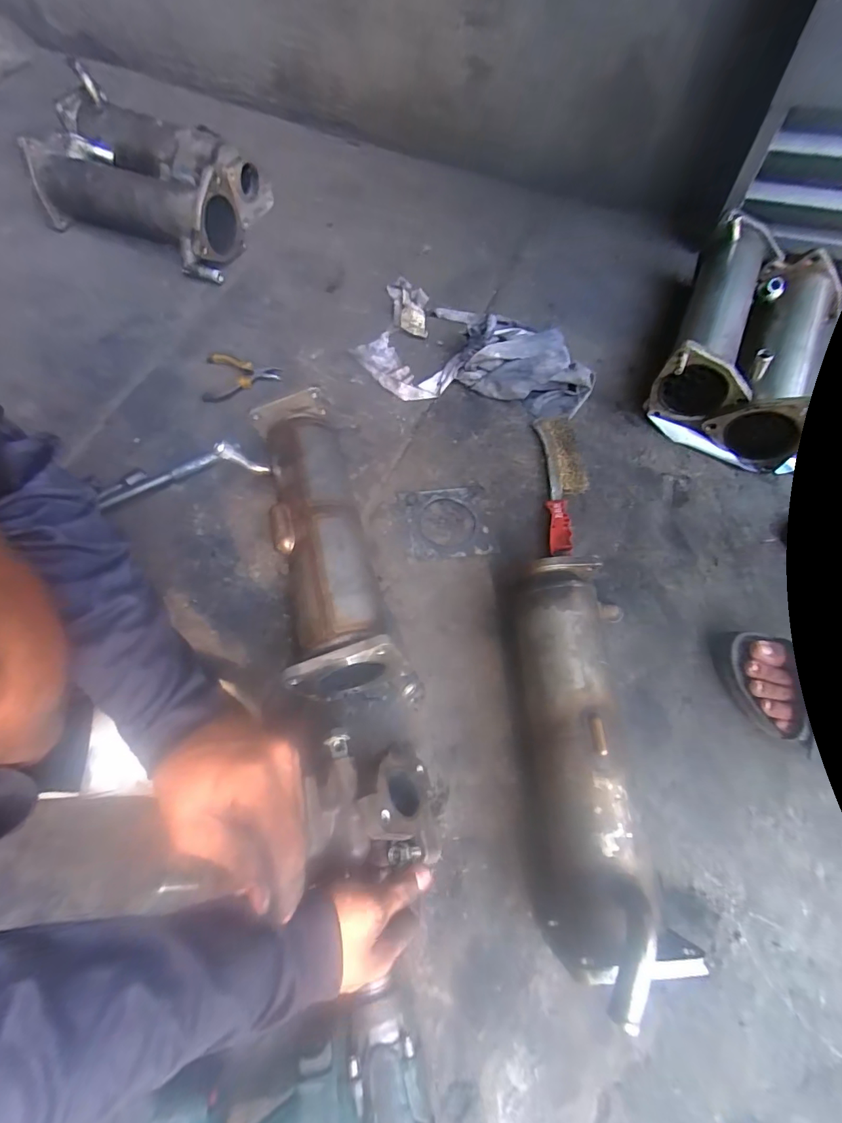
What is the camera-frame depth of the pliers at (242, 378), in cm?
67.6
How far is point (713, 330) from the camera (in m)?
0.605
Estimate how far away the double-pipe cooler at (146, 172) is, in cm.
77.3
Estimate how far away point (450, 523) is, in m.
0.593
